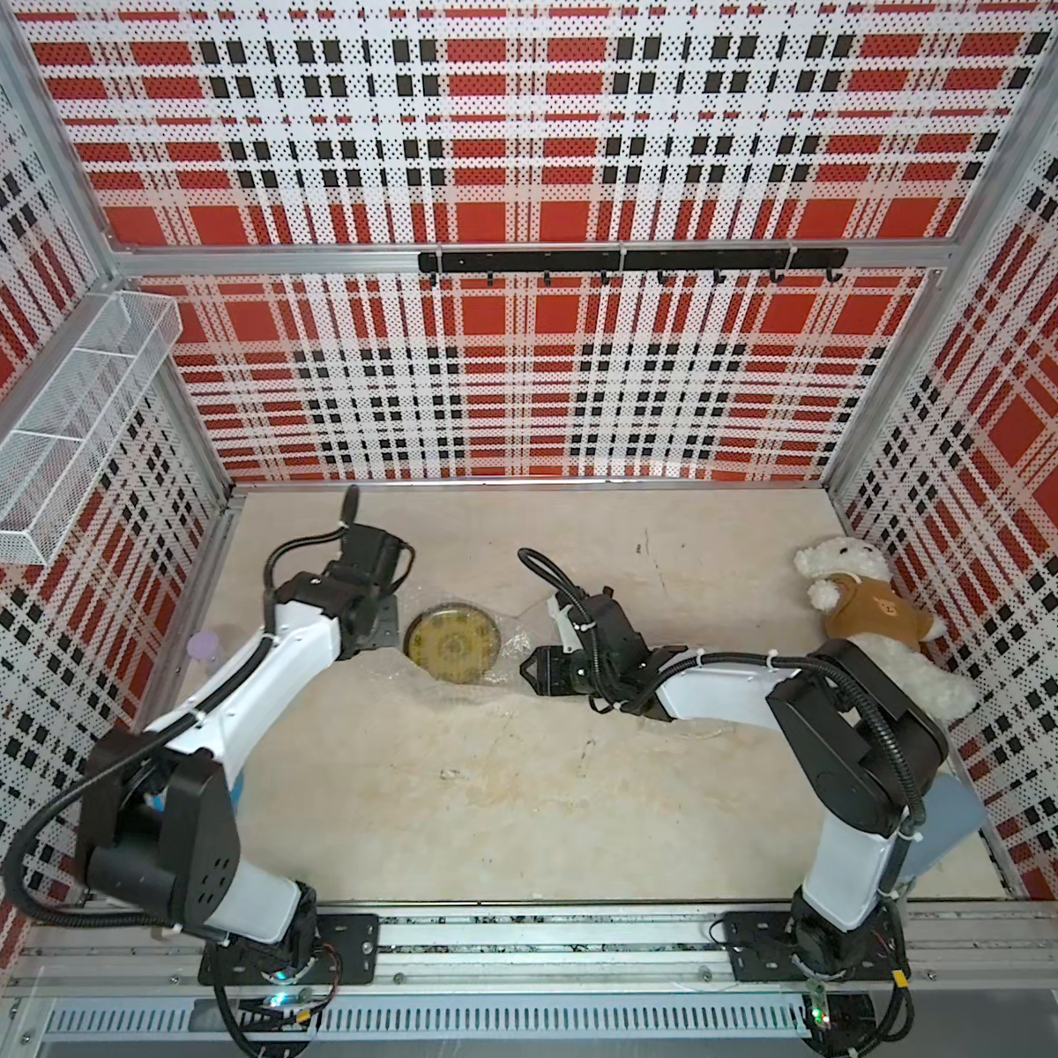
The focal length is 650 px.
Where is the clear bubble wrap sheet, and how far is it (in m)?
(462, 755), 0.903 m
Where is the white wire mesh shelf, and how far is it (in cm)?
(86, 398), 81.5 cm
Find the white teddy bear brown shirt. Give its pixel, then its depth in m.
(850, 580), 0.978 m
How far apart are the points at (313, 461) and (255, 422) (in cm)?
13.1
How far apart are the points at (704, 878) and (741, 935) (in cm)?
7.2
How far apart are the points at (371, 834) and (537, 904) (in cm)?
22.7
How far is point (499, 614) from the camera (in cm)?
103.1
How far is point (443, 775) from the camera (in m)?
0.884
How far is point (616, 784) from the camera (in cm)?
87.2
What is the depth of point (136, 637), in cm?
99.4
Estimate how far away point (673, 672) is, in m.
0.669
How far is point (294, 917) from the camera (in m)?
0.654
